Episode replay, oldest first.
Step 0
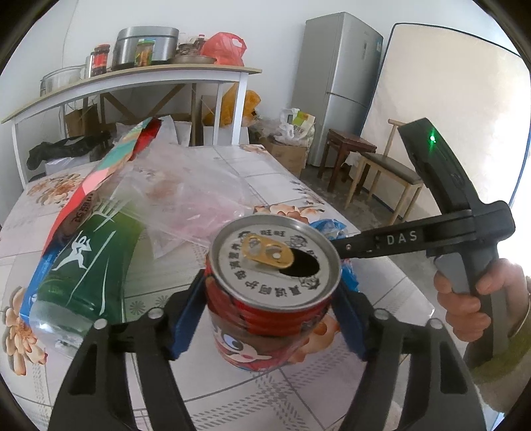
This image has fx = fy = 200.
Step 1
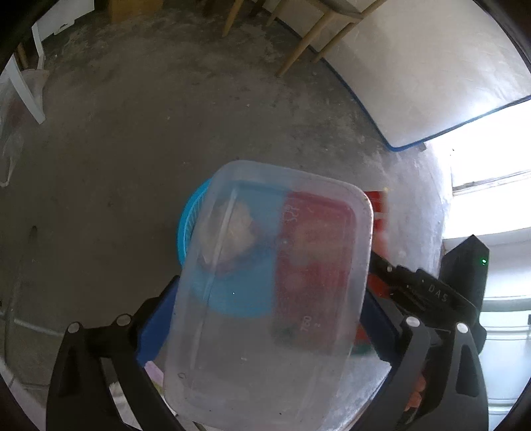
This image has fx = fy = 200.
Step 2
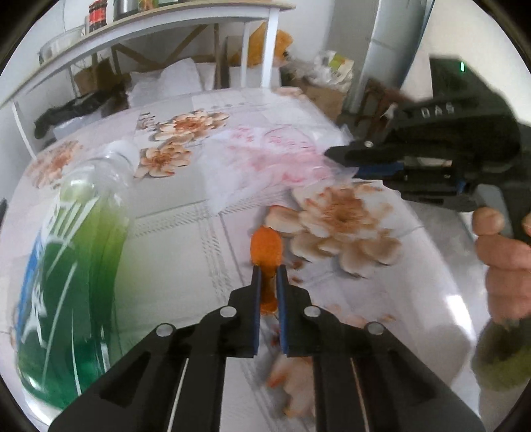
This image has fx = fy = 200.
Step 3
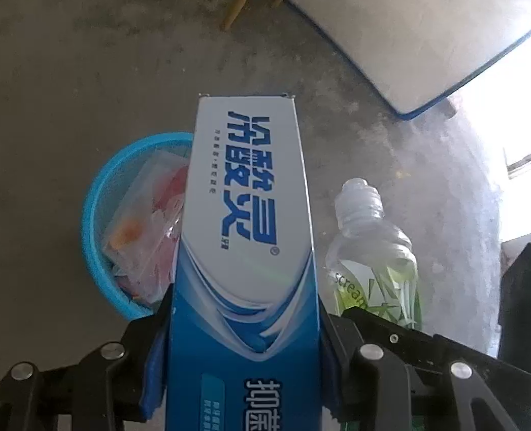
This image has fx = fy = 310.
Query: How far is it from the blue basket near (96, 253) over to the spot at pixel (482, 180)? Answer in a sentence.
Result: I'd say 183.2 cm.
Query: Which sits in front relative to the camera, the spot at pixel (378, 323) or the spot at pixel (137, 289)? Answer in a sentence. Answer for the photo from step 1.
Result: The spot at pixel (378, 323) is closer to the camera.
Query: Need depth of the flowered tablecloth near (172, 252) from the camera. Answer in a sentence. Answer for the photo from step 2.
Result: It's 14.1 cm away.
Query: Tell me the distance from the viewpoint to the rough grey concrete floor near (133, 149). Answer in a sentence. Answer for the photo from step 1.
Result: The camera is 43.9 cm from the rough grey concrete floor near (133, 149).
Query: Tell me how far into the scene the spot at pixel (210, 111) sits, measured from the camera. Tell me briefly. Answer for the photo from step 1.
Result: Approximately 54.2 cm.
